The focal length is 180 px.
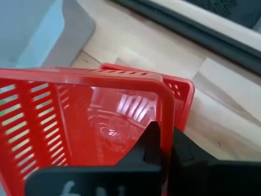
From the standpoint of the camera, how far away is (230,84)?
0.222m

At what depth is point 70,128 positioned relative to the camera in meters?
0.178

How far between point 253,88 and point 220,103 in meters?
0.043

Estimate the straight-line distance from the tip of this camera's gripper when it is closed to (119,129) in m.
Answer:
0.071

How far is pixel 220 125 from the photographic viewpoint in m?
0.216

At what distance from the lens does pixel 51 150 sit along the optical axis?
0.559 feet

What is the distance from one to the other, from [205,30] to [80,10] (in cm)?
18.2

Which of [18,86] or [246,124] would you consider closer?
[18,86]

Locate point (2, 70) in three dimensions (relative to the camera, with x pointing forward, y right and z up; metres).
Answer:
(0.084, -0.059, 0.013)

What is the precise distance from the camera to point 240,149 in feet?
0.668

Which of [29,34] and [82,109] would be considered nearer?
[82,109]

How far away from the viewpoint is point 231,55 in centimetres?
21.5

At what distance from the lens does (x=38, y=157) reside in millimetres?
158

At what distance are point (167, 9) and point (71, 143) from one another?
0.230 m

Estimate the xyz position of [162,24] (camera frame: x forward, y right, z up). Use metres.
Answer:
(0.269, 0.049, 0.112)

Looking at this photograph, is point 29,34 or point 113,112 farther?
point 29,34

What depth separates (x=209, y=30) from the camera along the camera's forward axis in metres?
0.234

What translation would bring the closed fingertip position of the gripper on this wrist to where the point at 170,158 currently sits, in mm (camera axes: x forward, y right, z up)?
(-36, 1, -6)

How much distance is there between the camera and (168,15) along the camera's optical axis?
0.863 feet

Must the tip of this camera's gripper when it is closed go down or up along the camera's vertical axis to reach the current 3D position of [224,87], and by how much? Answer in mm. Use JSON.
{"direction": "up", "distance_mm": 33}

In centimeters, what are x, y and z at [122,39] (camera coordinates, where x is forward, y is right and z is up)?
(29.8, -1.3, 9.7)

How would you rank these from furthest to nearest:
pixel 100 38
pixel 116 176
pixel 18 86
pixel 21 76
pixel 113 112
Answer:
1. pixel 100 38
2. pixel 113 112
3. pixel 18 86
4. pixel 21 76
5. pixel 116 176

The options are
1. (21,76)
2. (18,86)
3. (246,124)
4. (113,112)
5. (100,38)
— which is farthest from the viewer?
(100,38)

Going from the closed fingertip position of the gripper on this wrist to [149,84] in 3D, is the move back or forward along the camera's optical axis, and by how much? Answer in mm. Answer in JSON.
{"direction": "back", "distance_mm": 43}

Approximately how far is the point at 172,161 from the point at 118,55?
24.8cm

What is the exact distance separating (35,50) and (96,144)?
295mm

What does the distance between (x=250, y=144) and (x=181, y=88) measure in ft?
0.365
